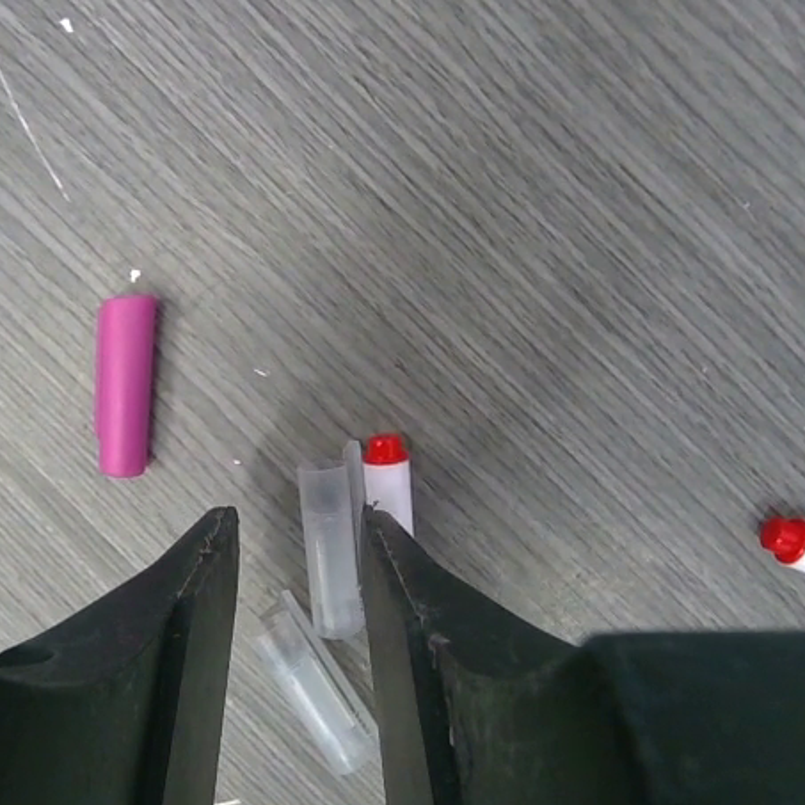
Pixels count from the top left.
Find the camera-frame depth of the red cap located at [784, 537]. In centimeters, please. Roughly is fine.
14 centimeters
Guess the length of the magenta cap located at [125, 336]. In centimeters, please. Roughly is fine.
4 centimeters
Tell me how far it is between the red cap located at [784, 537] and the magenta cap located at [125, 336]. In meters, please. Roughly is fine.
0.14 meters
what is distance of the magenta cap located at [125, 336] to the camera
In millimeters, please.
153 millimeters
